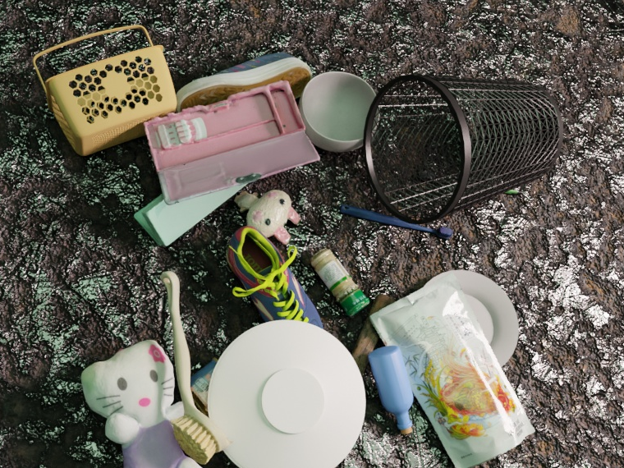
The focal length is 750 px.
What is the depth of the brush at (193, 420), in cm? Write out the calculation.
Opposite edges: (162, 273), (218, 452)
Physical span across the view: about 25.5 cm
Apparent span = sqrt((218 - 162)^2 + (452 - 273)^2) = 188 px
Depth = focal length * physical span / apparent span = 750 * 25.5 / 188 = 101.7 cm
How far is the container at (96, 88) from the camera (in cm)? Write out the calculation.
Opposite edges: (48, 107), (168, 65)
Physical span across the view: about 19.4 cm
Apparent span = sqrt((168 - 48)^2 + (107 - 65)^2) = 127 px
Depth = focal length * physical span / apparent span = 750 * 19.4 / 127 = 114.6 cm
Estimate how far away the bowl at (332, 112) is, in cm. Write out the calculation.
Opposite edges: (337, 71), (337, 152)
Physical span across the view: about 13.3 cm
Apparent span = 152 - 71 = 81 px
Depth = focal length * physical span / apparent span = 750 * 13.3 / 81 = 123.1 cm
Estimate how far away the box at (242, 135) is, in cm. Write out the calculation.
Opposite edges: (154, 166), (303, 120)
Physical span across the view: about 23.0 cm
Apparent span = sqrt((303 - 154)^2 + (166 - 120)^2) = 156 px
Depth = focal length * physical span / apparent span = 750 * 23.0 / 156 = 110.6 cm
